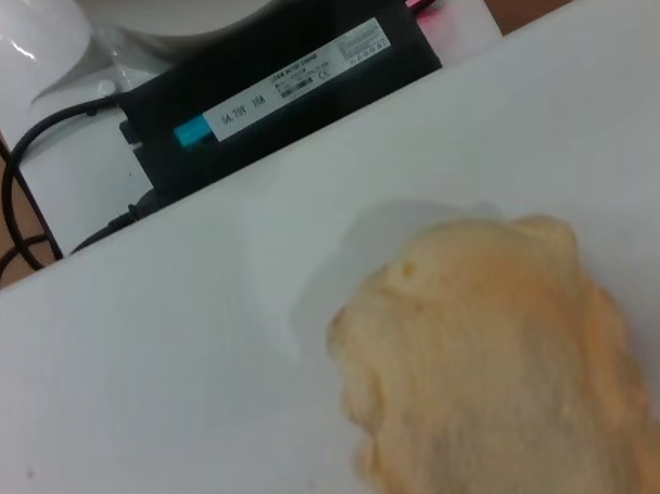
Give a pixel on the bread, and its distance along the optical axis in inches. Write "skip" for anything that's not in the picture. x=523, y=417, 6.7 inches
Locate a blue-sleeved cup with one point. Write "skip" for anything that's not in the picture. skip
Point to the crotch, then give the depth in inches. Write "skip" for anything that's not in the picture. skip
